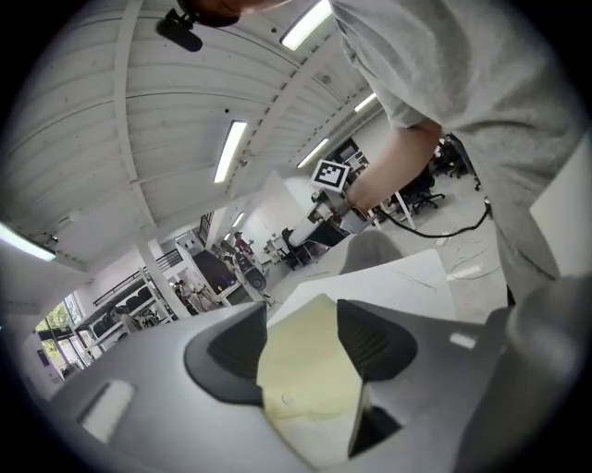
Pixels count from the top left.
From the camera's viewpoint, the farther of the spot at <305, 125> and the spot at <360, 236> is the spot at <305, 125>.
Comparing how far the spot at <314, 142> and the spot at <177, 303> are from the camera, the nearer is the spot at <177, 303>.
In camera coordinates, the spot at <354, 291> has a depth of 0.48 m.
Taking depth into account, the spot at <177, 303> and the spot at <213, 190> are 2.66 m apart.
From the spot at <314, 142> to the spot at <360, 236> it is 3.85 m.
